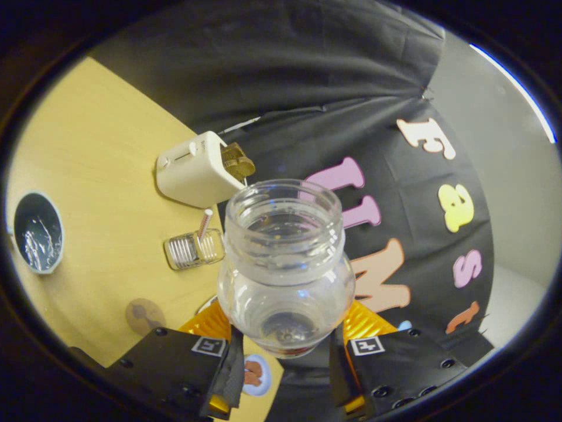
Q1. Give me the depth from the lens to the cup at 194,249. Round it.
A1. 0.36 meters.

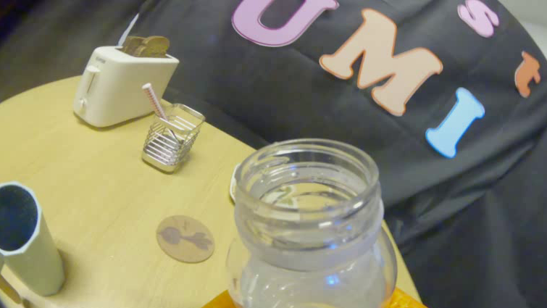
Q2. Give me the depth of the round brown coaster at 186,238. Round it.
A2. 0.31 meters.

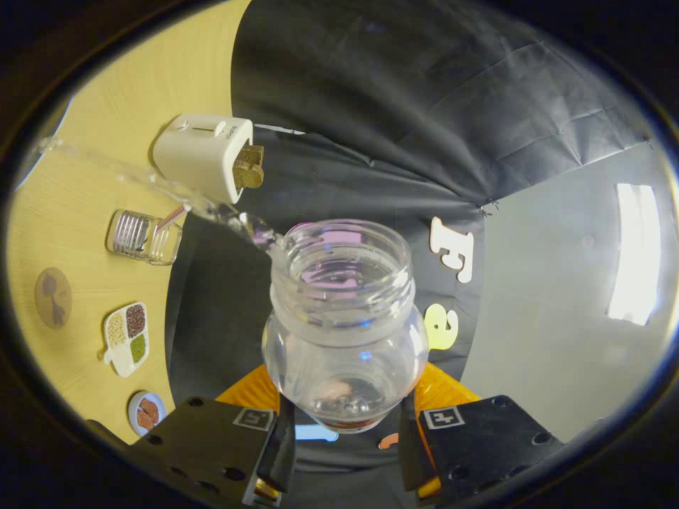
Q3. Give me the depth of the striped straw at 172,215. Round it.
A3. 0.26 meters.

